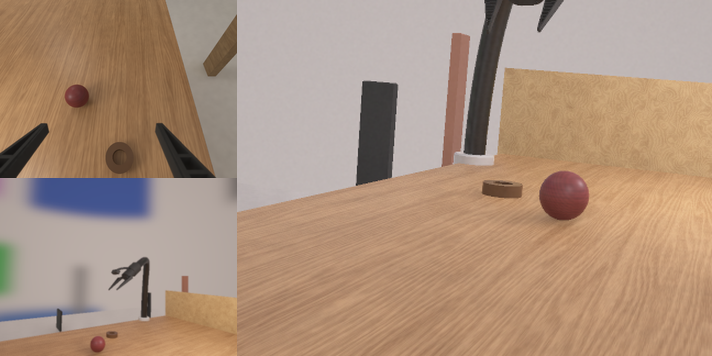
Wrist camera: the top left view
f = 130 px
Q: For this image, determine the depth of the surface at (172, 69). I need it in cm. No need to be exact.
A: 44cm
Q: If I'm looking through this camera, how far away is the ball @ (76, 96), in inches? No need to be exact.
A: 13in
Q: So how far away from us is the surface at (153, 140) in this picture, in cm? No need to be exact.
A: 32cm
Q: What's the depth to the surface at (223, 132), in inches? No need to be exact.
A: 45in
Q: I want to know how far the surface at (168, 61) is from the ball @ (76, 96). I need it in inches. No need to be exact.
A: 13in
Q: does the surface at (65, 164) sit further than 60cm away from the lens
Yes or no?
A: no
